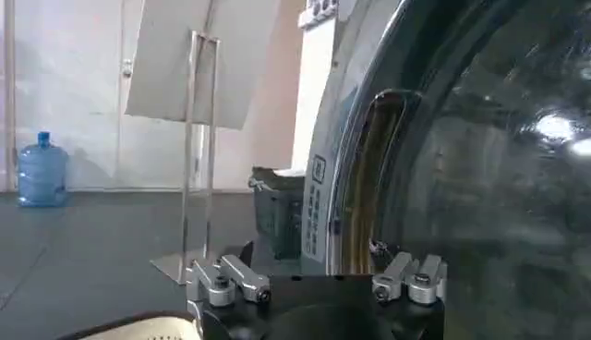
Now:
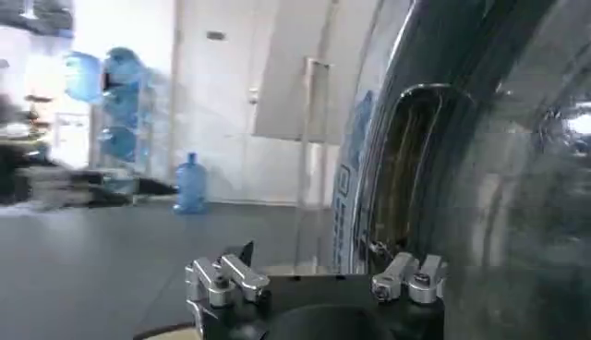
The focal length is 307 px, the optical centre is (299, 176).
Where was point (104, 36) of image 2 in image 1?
out of view
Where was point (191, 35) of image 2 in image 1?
out of view
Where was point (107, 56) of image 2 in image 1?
out of view
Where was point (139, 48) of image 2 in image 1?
out of view
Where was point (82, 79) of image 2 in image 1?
out of view
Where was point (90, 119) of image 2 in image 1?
out of view
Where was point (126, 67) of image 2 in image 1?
out of view
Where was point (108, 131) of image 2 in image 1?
out of view
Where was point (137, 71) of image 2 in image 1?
out of view
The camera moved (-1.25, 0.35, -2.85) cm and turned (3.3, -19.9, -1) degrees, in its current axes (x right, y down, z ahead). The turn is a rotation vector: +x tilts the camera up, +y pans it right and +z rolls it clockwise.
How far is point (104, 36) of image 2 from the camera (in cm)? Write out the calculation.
In image 1: out of view, so can't triangulate
Estimated depth: about 147.7 cm
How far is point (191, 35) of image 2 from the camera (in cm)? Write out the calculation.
In image 1: out of view, so can't triangulate
Estimated depth: about 156.6 cm
